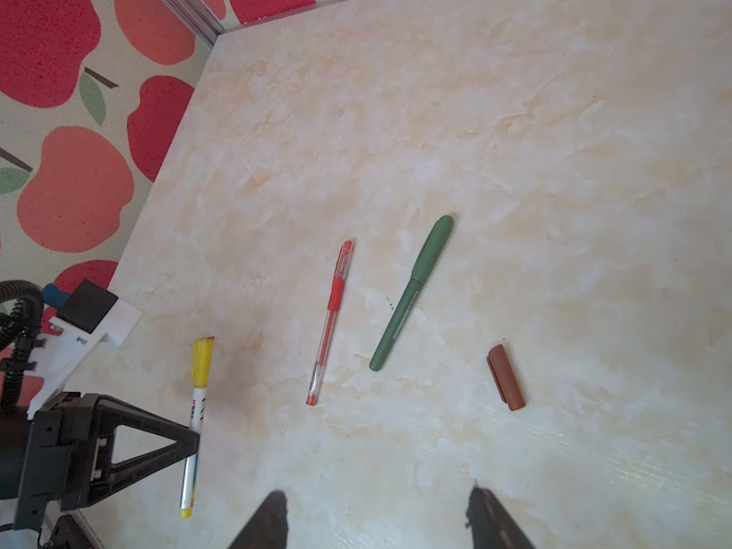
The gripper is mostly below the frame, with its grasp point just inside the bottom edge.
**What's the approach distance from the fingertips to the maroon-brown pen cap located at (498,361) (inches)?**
Moving straight along its axis, the tool tip reaches the level of the maroon-brown pen cap located at (498,361) after 6.0 in.

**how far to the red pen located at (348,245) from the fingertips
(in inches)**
Right now, the red pen located at (348,245) is 11.2 in from the gripper tips.

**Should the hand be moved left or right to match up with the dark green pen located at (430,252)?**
In this image, the dark green pen located at (430,252) sits on the gripper's right.

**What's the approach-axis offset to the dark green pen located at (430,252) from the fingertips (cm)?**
For the fingertips to be even with the dark green pen located at (430,252), the arm must advance 23.3 cm.

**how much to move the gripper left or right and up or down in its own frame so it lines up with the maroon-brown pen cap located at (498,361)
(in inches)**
To center the maroon-brown pen cap located at (498,361) on the tool axis, the gripper moves 3.4 in right and 2.3 in down.

